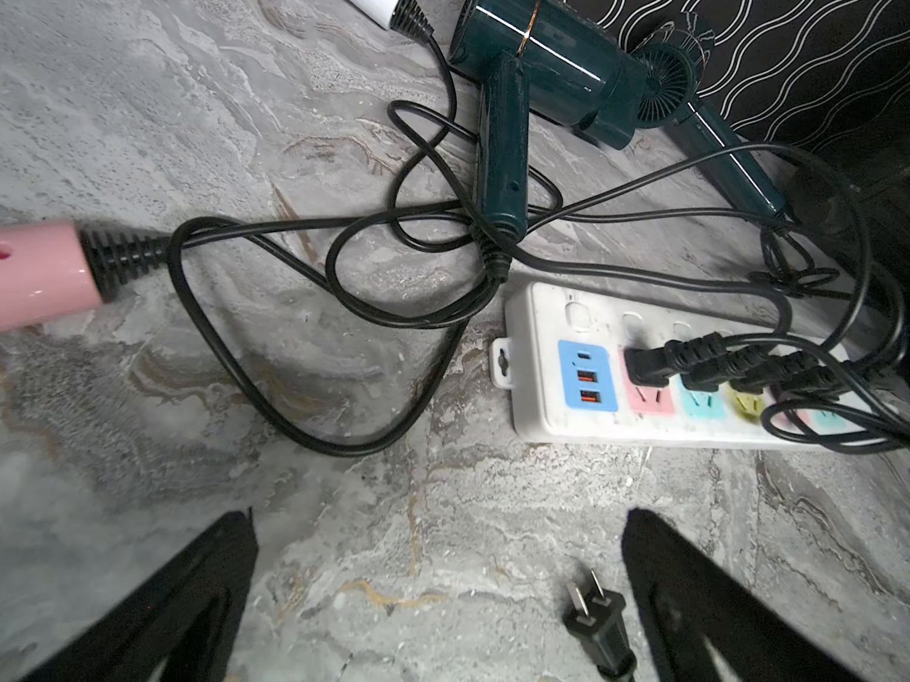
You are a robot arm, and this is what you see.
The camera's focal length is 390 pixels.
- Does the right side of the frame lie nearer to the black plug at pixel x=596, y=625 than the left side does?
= yes
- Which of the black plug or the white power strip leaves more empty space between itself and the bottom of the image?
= the white power strip
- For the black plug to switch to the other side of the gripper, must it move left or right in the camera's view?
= left
